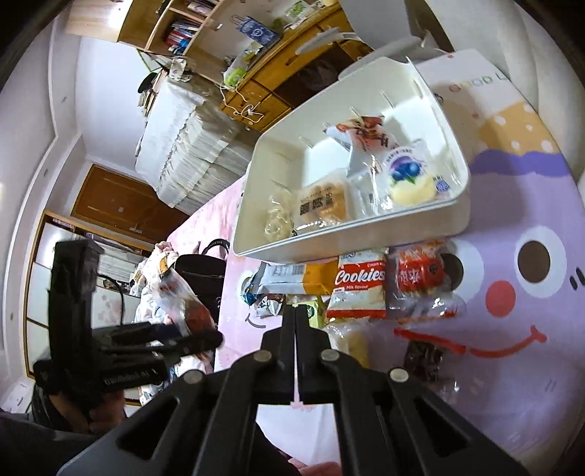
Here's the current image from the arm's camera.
the stacked white cover located at (183, 146) compared to the point at (377, 188), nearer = the point at (377, 188)
the wooden cabinet located at (278, 84) compared to the red wrapped snack located at (420, 272), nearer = the red wrapped snack
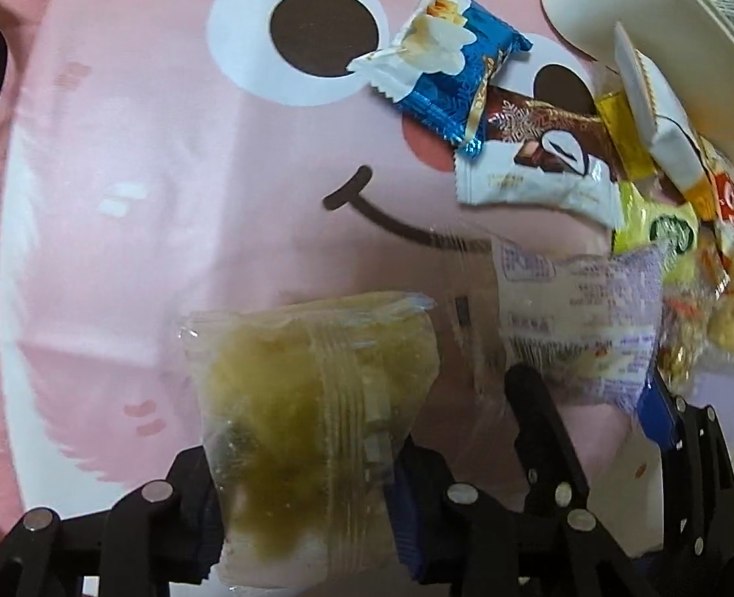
the point at (162, 453) compared to the yellow-green cake located at (313, 428), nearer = the yellow-green cake located at (313, 428)
the point at (117, 10) compared to the point at (103, 471), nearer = the point at (117, 10)
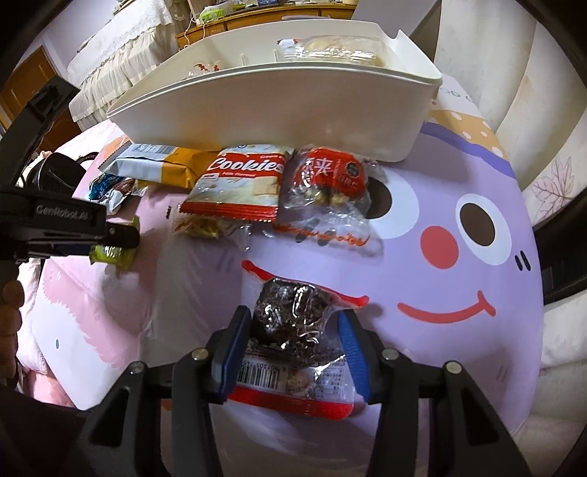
the dark clustered snack located at (290, 319) compared to the smooth white plastic bin located at (279, 110), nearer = the dark clustered snack
the soft cartoon-printed bedcover located at (459, 330) compared to the point at (118, 287), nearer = the soft cartoon-printed bedcover located at (459, 330)
